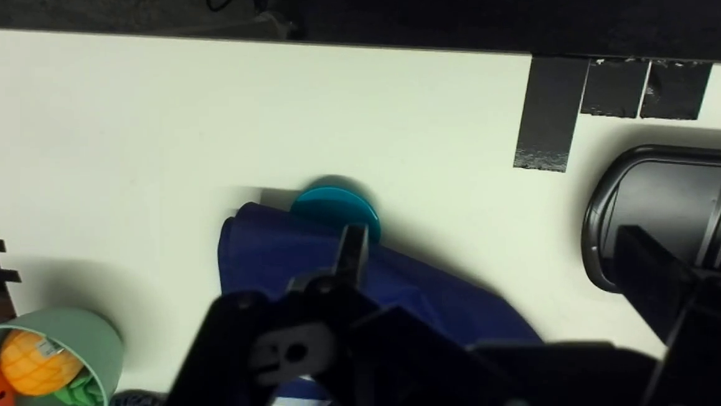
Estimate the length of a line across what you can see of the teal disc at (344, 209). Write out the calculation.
True size ≈ 8.8 cm
Edge pixels: (300, 194), (379, 222)
Size in pixels = √((379 − 300)² + (222 − 194)²) = 84 px
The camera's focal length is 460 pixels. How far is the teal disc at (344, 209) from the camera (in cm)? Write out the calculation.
Distance from the camera = focal length × true size ÷ size in pixels = 460 × 8.8 ÷ 84 = 48.2 cm
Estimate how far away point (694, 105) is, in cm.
41.0
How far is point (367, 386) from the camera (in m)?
0.10
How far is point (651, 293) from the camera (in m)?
0.14
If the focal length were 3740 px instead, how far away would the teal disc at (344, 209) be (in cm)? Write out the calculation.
Distance from the camera = focal length × true size ÷ size in pixels = 3740 × 8.8 ÷ 84 = 391.8 cm
